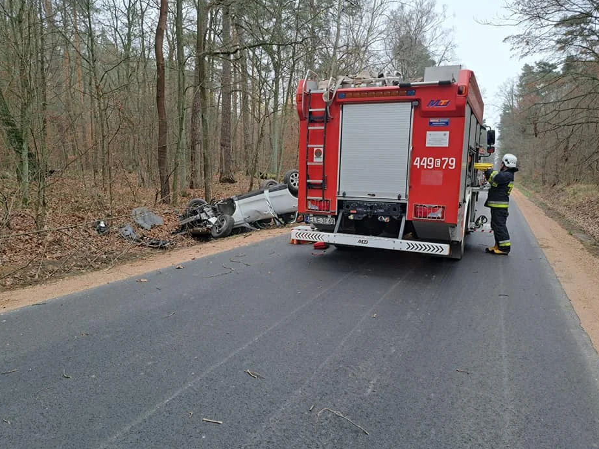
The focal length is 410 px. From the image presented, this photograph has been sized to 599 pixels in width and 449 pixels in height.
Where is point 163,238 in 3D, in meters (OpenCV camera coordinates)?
(-3.41, 0.34, 10.20)

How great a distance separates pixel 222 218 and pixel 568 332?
8071 mm

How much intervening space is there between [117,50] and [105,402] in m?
19.1

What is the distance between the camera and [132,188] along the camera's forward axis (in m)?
14.5

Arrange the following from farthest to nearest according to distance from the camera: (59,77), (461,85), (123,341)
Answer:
(59,77)
(461,85)
(123,341)

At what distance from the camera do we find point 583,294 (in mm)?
5852

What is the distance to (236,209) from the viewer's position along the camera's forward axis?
36.9 feet

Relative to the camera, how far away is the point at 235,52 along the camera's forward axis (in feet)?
39.4

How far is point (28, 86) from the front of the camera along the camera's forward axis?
9218 mm

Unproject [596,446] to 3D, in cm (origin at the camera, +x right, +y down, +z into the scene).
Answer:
(185, 138, 258)

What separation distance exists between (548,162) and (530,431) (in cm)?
3520

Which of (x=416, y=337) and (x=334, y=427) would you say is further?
(x=416, y=337)

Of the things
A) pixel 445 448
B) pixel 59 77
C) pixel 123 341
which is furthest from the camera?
pixel 59 77

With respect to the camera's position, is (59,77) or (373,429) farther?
(59,77)

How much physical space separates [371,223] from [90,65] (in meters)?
12.0

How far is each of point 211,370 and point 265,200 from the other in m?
8.23

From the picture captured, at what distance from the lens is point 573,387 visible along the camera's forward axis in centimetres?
328

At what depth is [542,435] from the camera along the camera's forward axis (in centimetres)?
268

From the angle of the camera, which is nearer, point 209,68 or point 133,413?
point 133,413

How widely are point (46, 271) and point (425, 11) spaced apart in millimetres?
31329

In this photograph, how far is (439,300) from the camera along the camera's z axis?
17.5ft

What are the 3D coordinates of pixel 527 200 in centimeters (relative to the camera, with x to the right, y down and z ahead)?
(1434, -152, 2587)

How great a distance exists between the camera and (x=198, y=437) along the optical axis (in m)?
2.56
